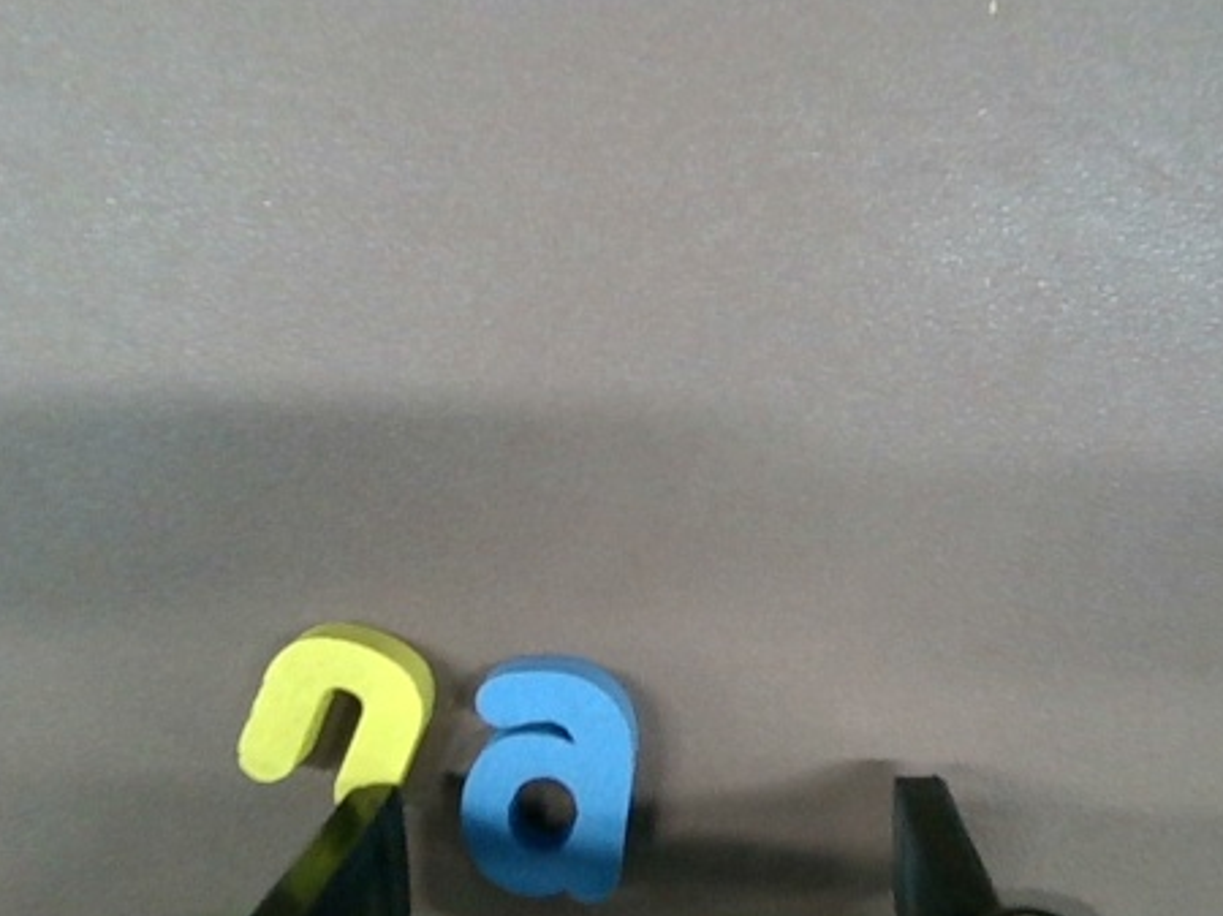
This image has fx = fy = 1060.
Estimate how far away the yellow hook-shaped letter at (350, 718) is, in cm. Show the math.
True span ≈ 2.3 cm
Edge pixels: (264, 683), (417, 746)
Apparent span = sqrt((417 - 264)^2 + (746 - 683)^2) = 165 px
Distance from the camera = focal length * true span / apparent span = 1060 * 2.3 / 165 = 14.8 cm
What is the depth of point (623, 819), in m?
0.149
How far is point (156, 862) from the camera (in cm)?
15.8
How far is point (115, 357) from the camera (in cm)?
15.4
